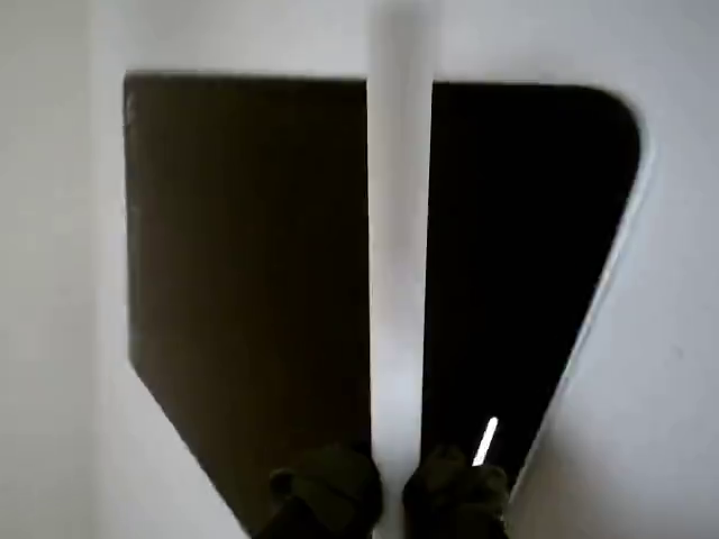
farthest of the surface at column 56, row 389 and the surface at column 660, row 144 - The surface at column 56, row 389.
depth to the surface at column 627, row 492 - 7.0 cm.
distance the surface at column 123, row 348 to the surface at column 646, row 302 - 36.5 cm.
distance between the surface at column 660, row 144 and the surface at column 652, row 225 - 1.3 cm.
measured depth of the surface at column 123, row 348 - 34.3 cm.
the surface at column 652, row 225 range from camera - 6.3 cm.
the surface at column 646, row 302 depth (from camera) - 6.5 cm.
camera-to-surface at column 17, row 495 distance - 45.6 cm.
